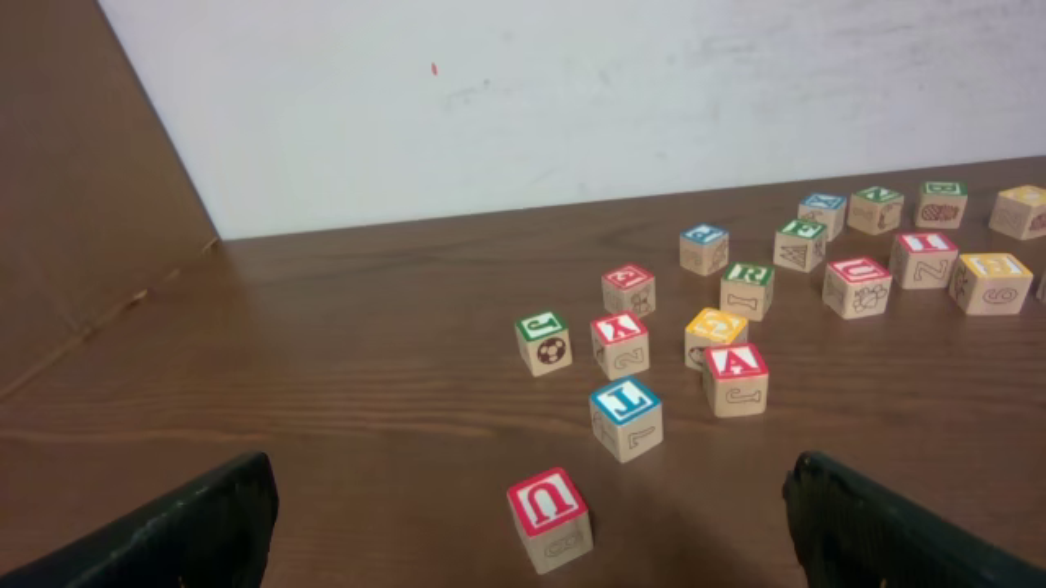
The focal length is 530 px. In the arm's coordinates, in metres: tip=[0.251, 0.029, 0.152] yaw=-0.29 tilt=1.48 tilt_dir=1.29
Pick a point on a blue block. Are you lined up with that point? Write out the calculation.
Blue block: pixel (626, 417)
Spot straight below the gripper: below the picture
Gap right in the picture: about 0.035 m
Gap up in the picture: about 0.145 m
Picture right, in the arm's axes = (cos(yaw), sin(yaw)) = (cos(-0.29), sin(-0.29)) = (0.958, -0.286)
Picture up, in the arm's axes = (-sin(yaw), cos(yaw)) = (0.286, 0.958)
Move = gap right * picture right + gap up * picture up = 0.035 * (0.958, -0.286) + 0.145 * (0.286, 0.958) = (0.075, 0.129) m
New position = tip + move = (0.251, 0.029) + (0.075, 0.129) = (0.326, 0.158) m
Distance to move = sqrt(0.075^2 + 0.129^2) = 0.149 m
Lined up (within 0.02 m)? 0.149 >= 0.02, so no
